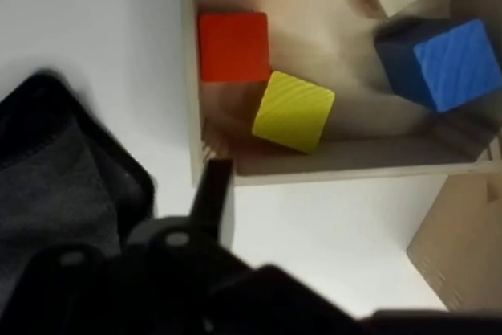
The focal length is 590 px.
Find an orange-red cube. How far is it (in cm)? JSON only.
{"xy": [234, 47], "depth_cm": 25.4}
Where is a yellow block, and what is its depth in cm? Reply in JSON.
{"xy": [293, 112], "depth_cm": 26.5}
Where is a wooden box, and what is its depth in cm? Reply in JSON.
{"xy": [354, 173], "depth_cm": 23.8}
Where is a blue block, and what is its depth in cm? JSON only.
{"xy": [456, 63], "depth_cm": 24.0}
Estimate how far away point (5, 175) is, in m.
0.24
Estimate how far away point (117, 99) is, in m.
0.28
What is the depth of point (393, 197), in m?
0.31
